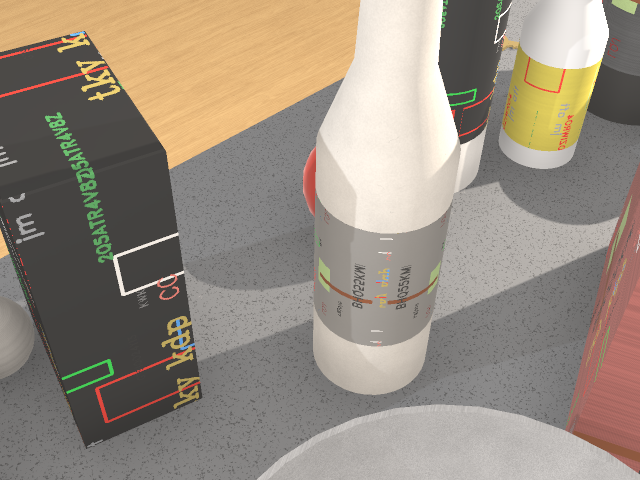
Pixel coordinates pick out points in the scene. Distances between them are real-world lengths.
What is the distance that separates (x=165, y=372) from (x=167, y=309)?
4.3 centimetres

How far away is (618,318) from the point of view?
12.55 inches

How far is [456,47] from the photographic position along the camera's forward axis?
1.478 ft

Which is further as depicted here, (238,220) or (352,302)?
(238,220)

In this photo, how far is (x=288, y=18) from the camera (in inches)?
85.62

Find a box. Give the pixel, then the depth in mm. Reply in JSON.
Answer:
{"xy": [94, 237], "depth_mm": 315}

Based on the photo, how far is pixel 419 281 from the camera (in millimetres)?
369

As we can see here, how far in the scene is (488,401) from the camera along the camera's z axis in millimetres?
421

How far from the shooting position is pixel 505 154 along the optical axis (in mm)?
559

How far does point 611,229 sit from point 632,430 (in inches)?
7.53

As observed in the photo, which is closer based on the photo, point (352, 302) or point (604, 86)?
point (352, 302)

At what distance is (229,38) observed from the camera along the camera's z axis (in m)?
2.102

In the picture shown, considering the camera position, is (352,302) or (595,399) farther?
(352,302)

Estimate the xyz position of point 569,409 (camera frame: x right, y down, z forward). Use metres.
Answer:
(0.125, 0.085, 0.418)

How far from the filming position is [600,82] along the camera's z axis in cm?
57.6

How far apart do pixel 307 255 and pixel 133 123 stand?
19.3 centimetres

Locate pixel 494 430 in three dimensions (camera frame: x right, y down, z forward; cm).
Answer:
(7.0, 7.7, 33.5)
